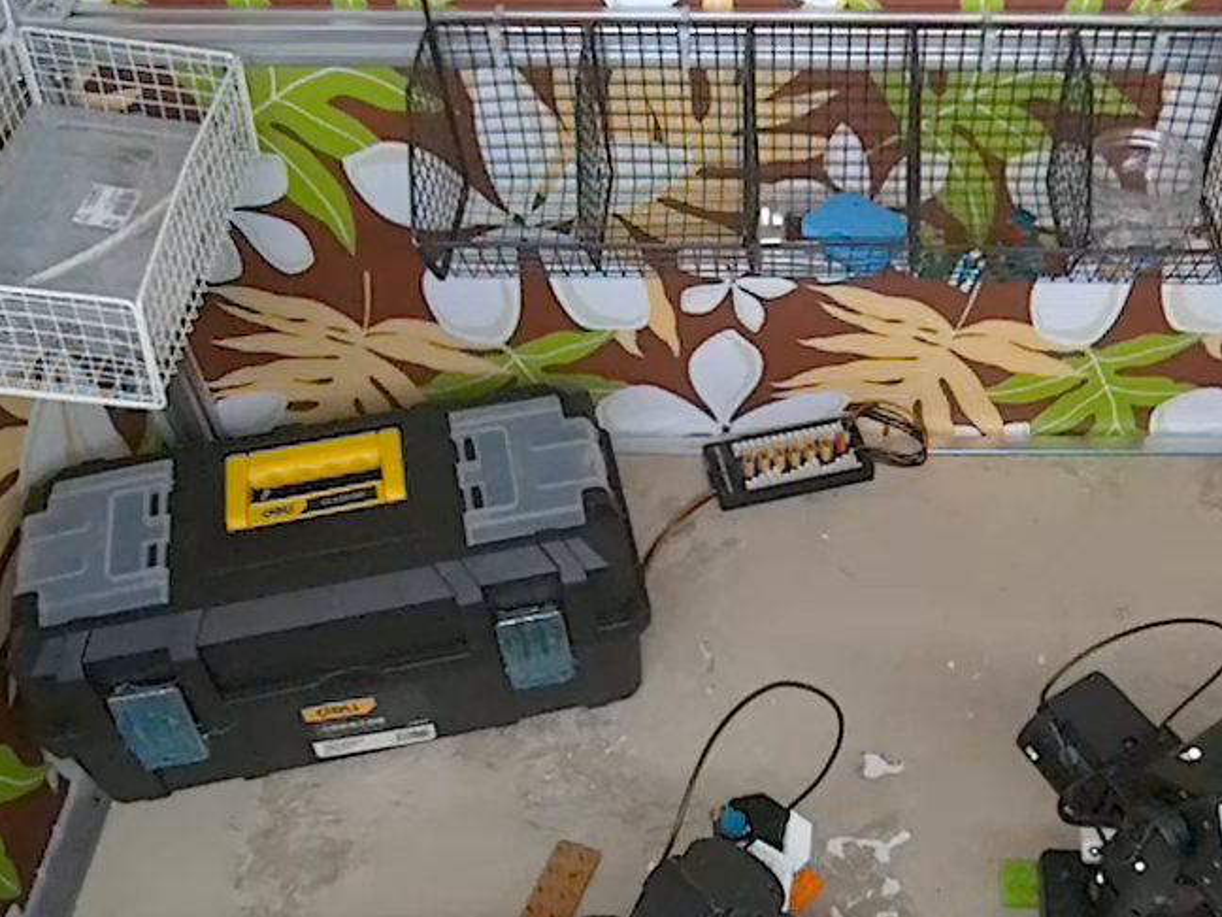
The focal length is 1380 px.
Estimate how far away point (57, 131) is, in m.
0.945
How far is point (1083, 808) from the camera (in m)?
0.749
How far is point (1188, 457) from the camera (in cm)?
123.0
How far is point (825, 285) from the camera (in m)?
1.144
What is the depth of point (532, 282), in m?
1.135
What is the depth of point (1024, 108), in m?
0.979
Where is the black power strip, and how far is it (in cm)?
(747, 470), 120.1 cm
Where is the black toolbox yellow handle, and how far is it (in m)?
(264, 589), 0.909 m
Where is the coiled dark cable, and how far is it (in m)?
(923, 451), 1.231 m
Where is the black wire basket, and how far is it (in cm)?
(823, 123), 98.5 cm
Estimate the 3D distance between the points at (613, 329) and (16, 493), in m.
0.473
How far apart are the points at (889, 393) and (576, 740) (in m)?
0.423
